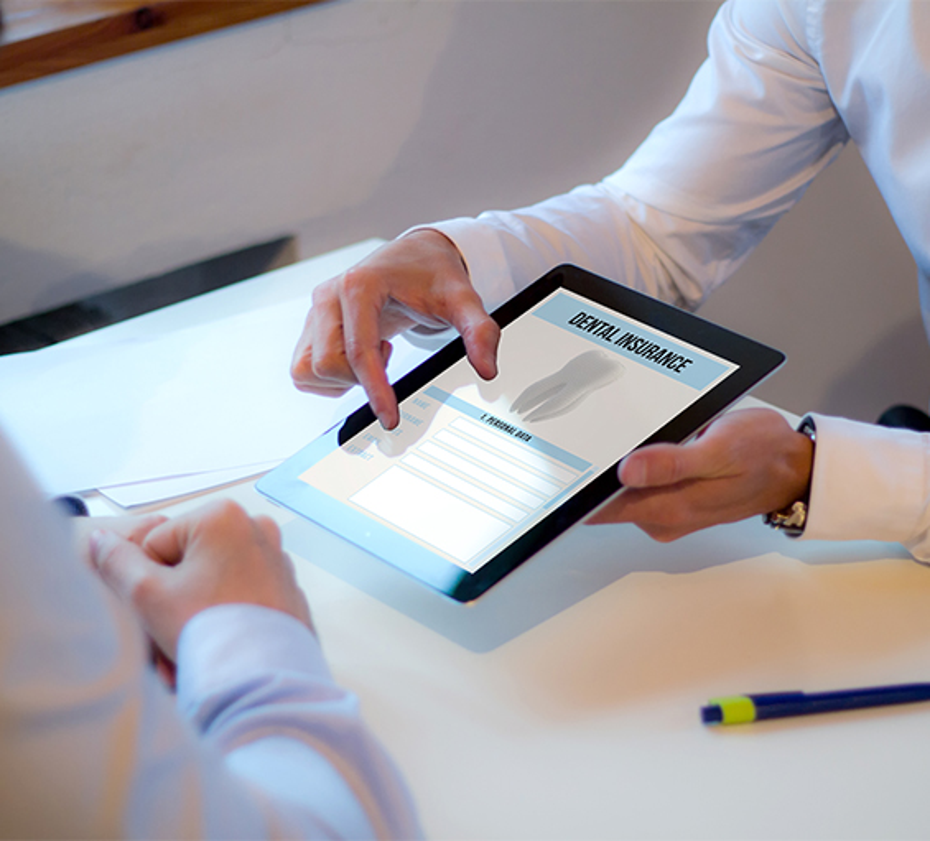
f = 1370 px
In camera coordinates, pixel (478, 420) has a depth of 79 centimeters.
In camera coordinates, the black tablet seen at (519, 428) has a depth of 77 centimeters.
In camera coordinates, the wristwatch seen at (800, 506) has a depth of 80 centimeters.
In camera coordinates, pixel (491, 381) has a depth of 81 centimeters.
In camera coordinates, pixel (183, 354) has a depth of 97 centimeters.
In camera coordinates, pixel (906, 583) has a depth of 79 centimeters.
